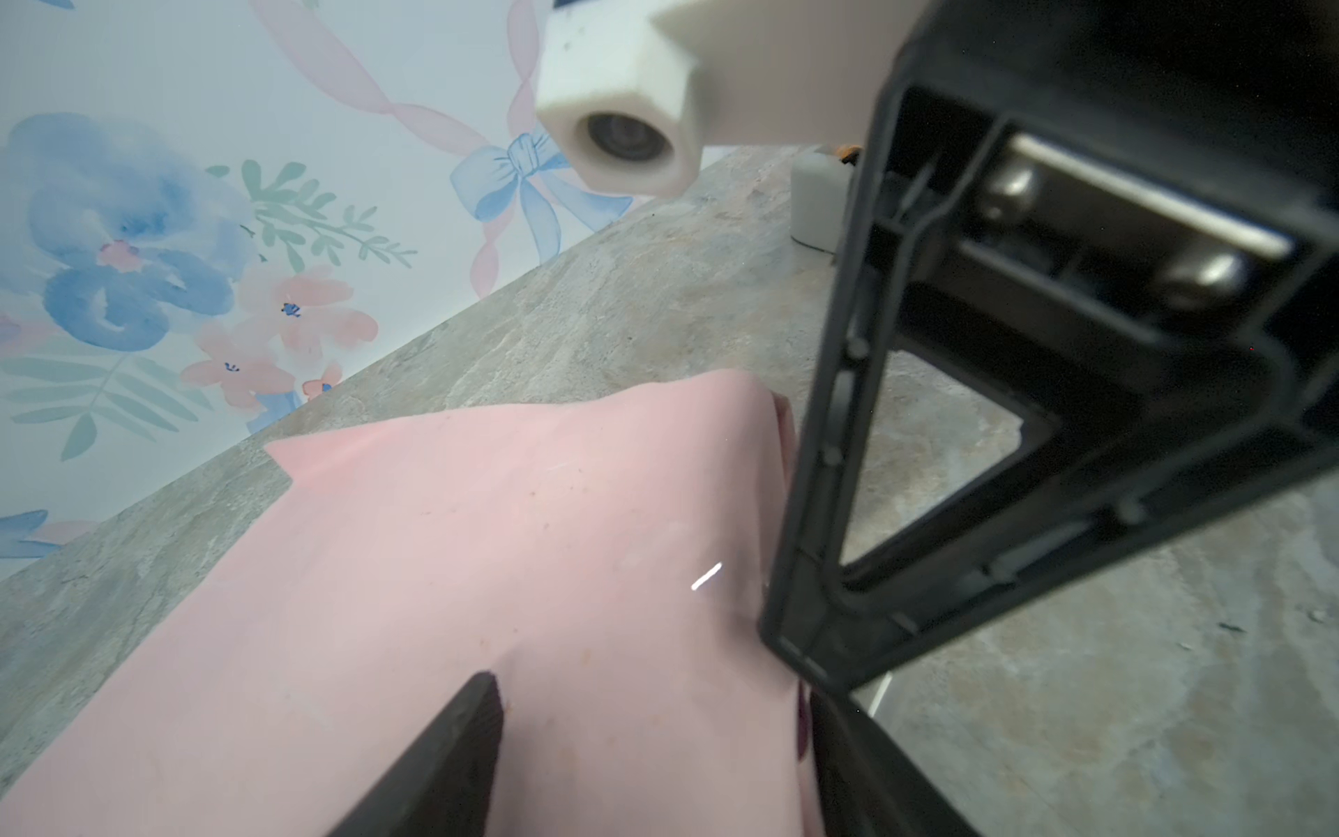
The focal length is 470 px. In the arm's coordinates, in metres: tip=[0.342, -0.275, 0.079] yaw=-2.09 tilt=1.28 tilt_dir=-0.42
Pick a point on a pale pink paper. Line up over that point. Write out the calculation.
Pale pink paper: pixel (509, 542)
Spot straight below the gripper: (655, 700)
Gap right in the image ≈ -0.038 m
Gap up in the image ≈ 0.039 m
Image right, in the arm's axes = (cos(yaw), sin(yaw)) = (cos(-2.09), sin(-2.09)) = (-0.496, -0.868)
Image up, in the arm's axes = (-sin(yaw), cos(yaw)) = (0.868, -0.496)
Move = gap right × image right + gap up × image up = -0.038 × (-0.496, -0.868) + 0.039 × (0.868, -0.496) = (0.053, 0.014) m
Target = tip + move = (0.342, -0.275) + (0.053, 0.014) = (0.395, -0.261) m
Length of the move = √(0.053² + 0.014²) = 0.055 m
Lined up to begin with (within 0.02 m)? 0.055 ≥ 0.02, so no
